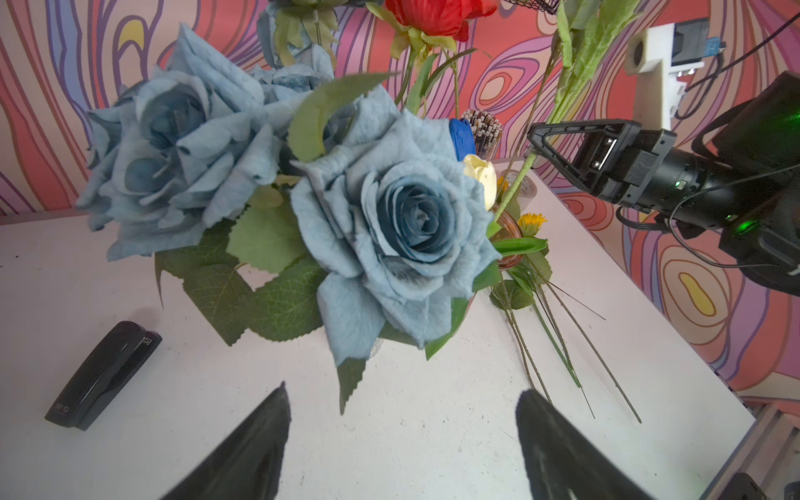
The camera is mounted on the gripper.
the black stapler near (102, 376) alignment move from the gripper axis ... 32.3 centimeters to the left, then 16.6 centimeters down
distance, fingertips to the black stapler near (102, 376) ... 39.2 centimeters
